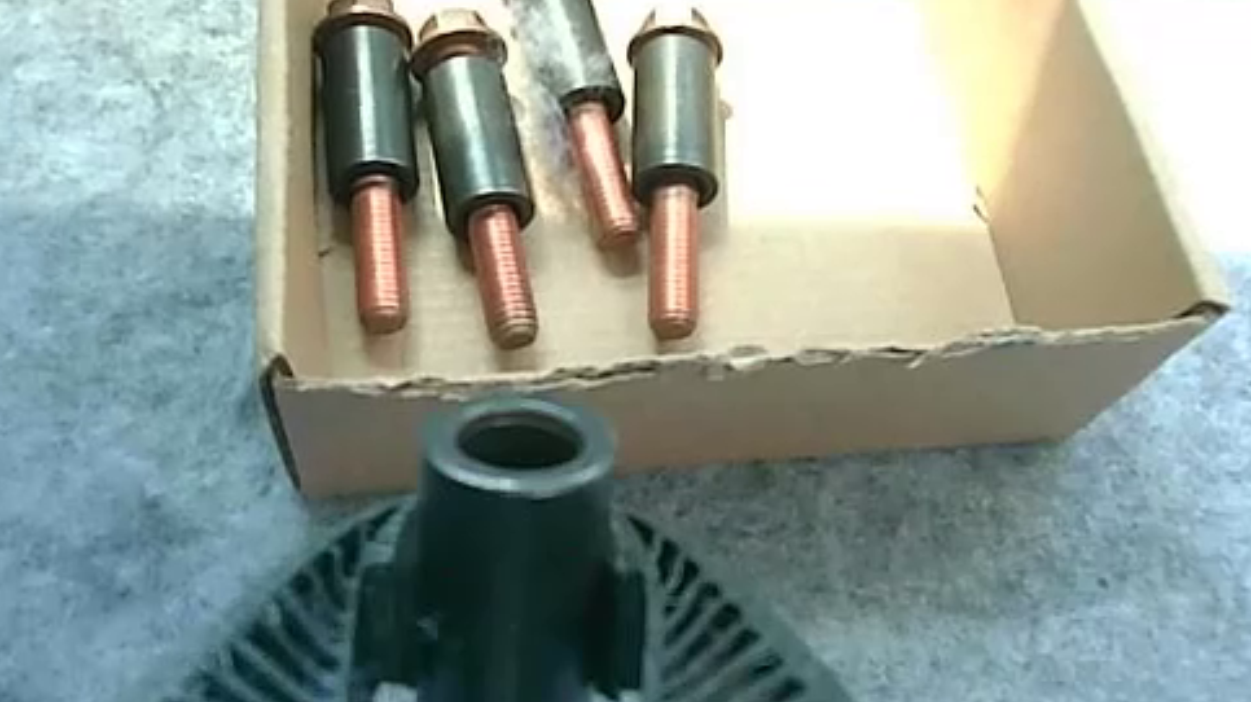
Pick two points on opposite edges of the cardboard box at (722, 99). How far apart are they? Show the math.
Physical size ≈ 15.2 cm
Endpoints: (257, 99), (1133, 99)
Size in the image = 1133 − 257 = 876 px
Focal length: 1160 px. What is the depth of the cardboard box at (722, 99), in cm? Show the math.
Distance = focal length × physical size ÷ size in the image = 1160 × 15.2 ÷ 876 = 20.1 cm
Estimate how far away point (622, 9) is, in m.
0.275
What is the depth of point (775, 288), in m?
0.241
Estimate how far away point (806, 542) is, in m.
0.215
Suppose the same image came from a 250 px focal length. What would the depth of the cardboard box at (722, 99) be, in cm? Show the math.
Distance = focal length × physical size ÷ size in the image = 250 × 15.2 ÷ 876 = 4.3 cm
